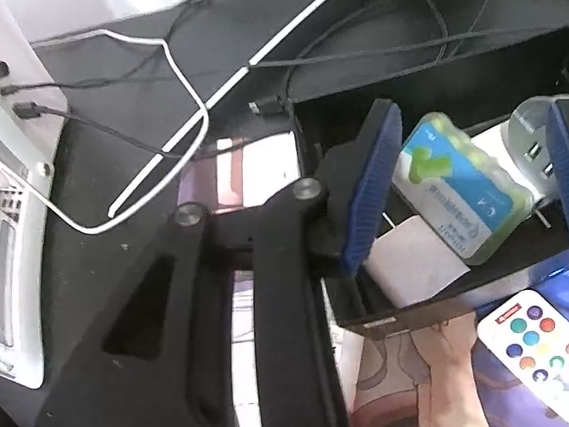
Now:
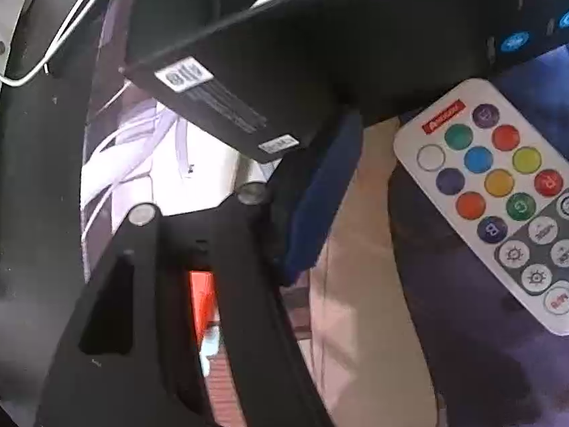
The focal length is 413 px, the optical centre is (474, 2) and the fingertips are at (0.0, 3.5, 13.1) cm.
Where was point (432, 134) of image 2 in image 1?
[502, 324]
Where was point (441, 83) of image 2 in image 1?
[505, 295]
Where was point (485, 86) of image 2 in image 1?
[534, 294]
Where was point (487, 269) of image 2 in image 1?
[536, 396]
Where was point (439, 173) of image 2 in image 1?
[507, 346]
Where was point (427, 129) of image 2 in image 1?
[498, 321]
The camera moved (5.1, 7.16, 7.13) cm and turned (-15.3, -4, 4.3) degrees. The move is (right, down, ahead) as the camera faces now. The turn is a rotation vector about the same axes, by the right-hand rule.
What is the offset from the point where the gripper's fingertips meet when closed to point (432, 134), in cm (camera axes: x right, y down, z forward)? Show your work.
Match in image 1: (502, 324)
Lens distortion: too large to triangulate
Depth by eye ~ 12.8 cm
Right of the camera ~ -1.4 cm
Down from the camera ~ 4.3 cm
From the fingertips = (right, down, depth) - fingertips = (-1.4, 4.3, 12.8) - (0.0, 3.5, 13.1) = (-1.4, 0.8, -0.3) cm
Would closing now pinch that exact spot? yes
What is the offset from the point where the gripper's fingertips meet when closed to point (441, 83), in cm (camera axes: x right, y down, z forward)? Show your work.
Match in image 1: (505, 295)
Lens distortion: too large to triangulate
Depth by eye ~ 13.3 cm
Right of the camera = (x - centre x) * depth / focal length = (441 - 474) * 13.3 / 413 = -1.1 cm
Down from the camera = (y - centre y) * depth / focal length = (83 - 2) * 13.3 / 413 = 2.6 cm
From the fingertips = (right, down, depth) - fingertips = (-1.1, 2.6, 13.3) - (0.0, 3.5, 13.1) = (-1.1, -0.9, 0.2) cm
Would closing now pinch that exact spot? yes
